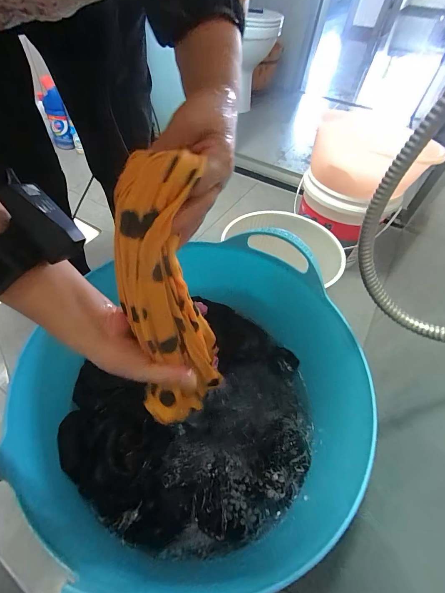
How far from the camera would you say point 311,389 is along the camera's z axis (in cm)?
47.3

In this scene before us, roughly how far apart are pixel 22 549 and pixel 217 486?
1.256 feet

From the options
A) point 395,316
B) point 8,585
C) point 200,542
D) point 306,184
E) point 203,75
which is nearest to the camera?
point 203,75

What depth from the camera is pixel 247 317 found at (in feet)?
1.85

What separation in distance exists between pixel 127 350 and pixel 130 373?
0.079 feet

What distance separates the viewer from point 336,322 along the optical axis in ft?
1.35

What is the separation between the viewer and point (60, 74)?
0.44 m

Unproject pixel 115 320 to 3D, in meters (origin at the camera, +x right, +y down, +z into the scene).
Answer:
(-0.110, 0.024, 0.284)

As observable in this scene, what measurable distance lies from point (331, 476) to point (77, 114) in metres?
0.66

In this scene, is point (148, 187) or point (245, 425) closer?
point (148, 187)

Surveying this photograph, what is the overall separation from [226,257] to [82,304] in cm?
30.2

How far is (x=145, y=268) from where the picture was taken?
21.4 cm

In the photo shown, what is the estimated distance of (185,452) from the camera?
0.41 m

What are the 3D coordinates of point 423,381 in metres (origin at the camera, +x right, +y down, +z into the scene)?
(0.295, 0.126, 0.460)

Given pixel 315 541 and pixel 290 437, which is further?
pixel 290 437

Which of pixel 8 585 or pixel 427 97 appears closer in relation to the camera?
pixel 8 585

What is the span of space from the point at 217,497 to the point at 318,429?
0.557 ft

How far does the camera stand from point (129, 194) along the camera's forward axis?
0.19 meters

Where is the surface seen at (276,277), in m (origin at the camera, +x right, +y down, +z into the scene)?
(0.084, -0.031, 0.481)

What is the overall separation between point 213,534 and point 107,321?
299 millimetres

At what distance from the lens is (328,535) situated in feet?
0.87

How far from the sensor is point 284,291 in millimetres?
478

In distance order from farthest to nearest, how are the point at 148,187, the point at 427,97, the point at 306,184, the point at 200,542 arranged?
1. the point at 427,97
2. the point at 306,184
3. the point at 200,542
4. the point at 148,187
